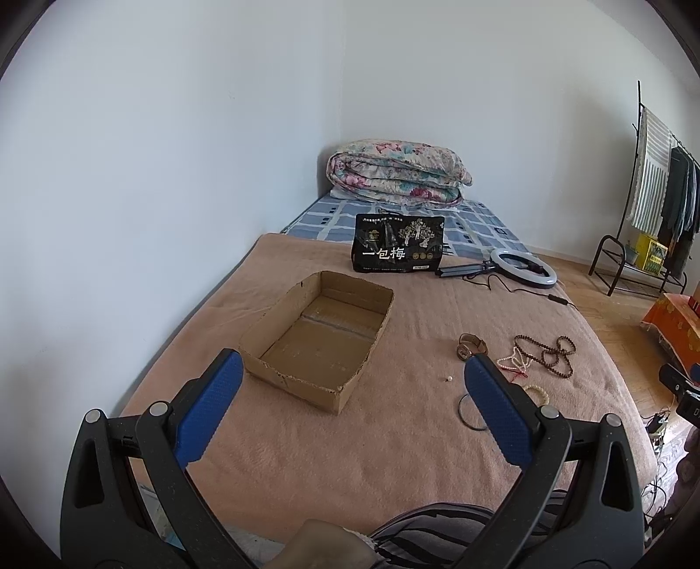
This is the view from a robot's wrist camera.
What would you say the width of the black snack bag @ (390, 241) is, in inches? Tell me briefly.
For the black snack bag @ (390, 241), the width is 5.9 in.

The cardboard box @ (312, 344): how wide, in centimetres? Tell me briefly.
The true width of the cardboard box @ (312, 344) is 18.3 cm.

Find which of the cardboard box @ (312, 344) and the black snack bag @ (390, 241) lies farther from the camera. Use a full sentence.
In terms of distance to the camera, between the cardboard box @ (312, 344) and the black snack bag @ (390, 241) the larger belongs to the black snack bag.

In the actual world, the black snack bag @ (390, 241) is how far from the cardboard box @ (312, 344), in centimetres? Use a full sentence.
A straight line from the black snack bag @ (390, 241) to the cardboard box @ (312, 344) would be 33.9 cm long.

